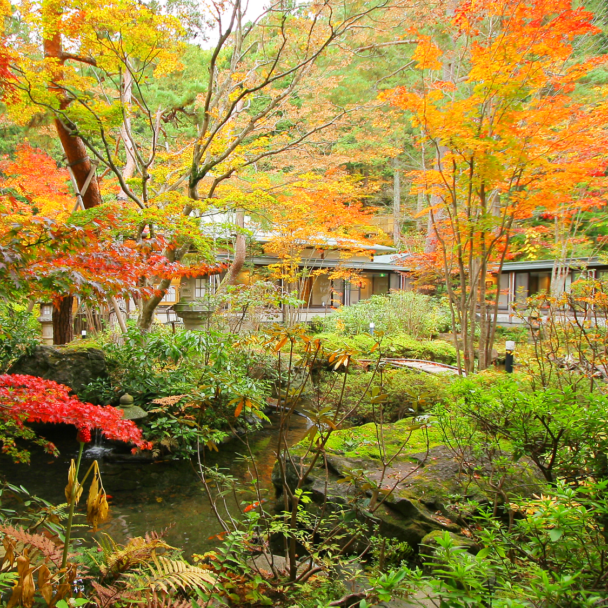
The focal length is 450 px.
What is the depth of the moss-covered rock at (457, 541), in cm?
291.0
